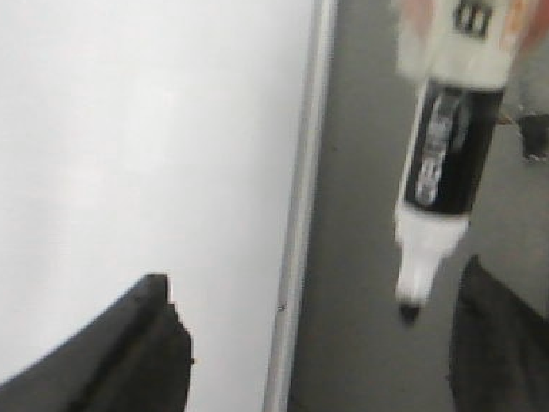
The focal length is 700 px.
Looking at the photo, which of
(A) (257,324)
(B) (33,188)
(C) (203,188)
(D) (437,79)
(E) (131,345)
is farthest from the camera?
(A) (257,324)

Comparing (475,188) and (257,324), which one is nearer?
(475,188)

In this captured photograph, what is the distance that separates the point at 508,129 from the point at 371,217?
0.247 meters

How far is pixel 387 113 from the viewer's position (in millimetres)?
1087

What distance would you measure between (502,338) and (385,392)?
3.282ft

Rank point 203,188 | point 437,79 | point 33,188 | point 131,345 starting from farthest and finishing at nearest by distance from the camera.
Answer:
point 203,188 → point 33,188 → point 437,79 → point 131,345

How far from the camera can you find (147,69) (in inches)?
14.20

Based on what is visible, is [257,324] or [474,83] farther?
[257,324]

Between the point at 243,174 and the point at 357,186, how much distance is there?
0.717 meters

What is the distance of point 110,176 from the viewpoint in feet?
1.168

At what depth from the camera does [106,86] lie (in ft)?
1.166

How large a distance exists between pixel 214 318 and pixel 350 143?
74.8cm

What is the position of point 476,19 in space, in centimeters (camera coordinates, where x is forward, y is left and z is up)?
(11.2, -3.3, 3.1)

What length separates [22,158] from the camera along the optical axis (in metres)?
0.343

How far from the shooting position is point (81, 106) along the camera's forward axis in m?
0.352

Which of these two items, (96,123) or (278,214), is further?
(278,214)

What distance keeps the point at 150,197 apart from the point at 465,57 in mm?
263

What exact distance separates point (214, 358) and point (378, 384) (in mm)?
720

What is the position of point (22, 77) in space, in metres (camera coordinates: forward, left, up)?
(0.342, 0.120, 0.062)

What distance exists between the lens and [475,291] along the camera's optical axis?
112mm

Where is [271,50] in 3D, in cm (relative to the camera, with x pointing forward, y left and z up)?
(40.0, 0.2, 9.0)

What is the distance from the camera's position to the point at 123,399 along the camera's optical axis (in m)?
0.095

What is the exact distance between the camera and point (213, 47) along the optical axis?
375 millimetres
